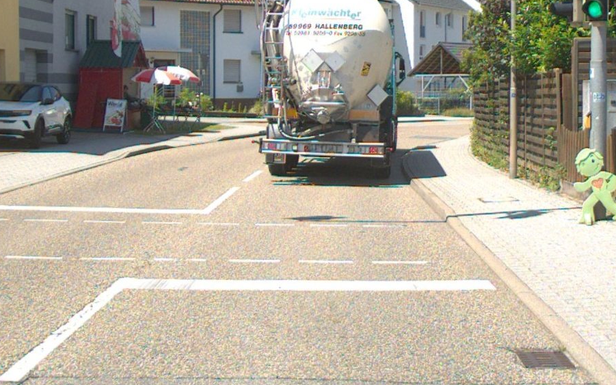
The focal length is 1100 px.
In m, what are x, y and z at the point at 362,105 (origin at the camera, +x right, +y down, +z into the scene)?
(1.02, -1.55, 20.70)

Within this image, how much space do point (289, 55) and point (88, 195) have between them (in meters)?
4.62

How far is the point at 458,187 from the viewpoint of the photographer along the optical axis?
735 inches

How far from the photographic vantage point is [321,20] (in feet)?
65.2

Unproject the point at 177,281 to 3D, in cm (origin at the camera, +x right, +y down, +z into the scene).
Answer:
(-110, 71, 955)

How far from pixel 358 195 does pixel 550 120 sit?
3.40m

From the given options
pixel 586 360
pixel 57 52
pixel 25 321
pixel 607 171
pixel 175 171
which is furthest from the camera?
pixel 57 52

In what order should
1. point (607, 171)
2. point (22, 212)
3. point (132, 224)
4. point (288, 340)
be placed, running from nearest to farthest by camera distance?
point (288, 340), point (607, 171), point (132, 224), point (22, 212)

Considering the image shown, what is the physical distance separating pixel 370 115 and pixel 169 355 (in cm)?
1392

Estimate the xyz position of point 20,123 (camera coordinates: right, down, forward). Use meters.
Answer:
(-6.77, -1.57, 26.51)

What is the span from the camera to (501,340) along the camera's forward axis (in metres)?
7.22

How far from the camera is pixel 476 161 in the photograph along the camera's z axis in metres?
26.3

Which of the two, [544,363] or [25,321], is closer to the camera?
[544,363]

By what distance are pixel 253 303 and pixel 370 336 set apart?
151 cm

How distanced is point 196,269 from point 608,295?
12.4ft

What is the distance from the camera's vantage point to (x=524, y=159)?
20.5 metres

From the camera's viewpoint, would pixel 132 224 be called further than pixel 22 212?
No

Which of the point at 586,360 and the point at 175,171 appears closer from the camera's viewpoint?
the point at 586,360

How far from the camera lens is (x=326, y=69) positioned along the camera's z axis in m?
19.9

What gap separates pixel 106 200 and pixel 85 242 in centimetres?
481

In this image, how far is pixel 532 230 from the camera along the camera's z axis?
12.7 metres

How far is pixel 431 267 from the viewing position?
10453 millimetres

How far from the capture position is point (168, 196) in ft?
59.1
